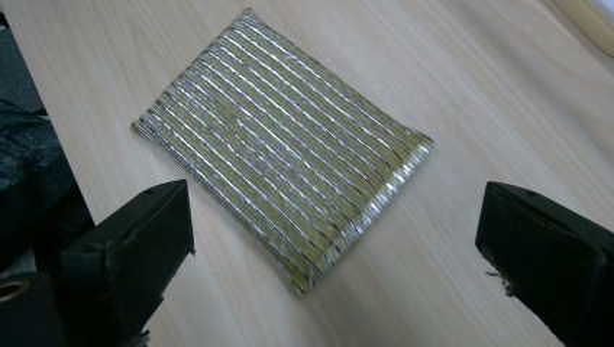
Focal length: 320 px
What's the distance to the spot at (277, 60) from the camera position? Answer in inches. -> around 6.6 inches
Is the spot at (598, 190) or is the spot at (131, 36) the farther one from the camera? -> the spot at (131, 36)
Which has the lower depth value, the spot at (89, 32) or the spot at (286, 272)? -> the spot at (286, 272)
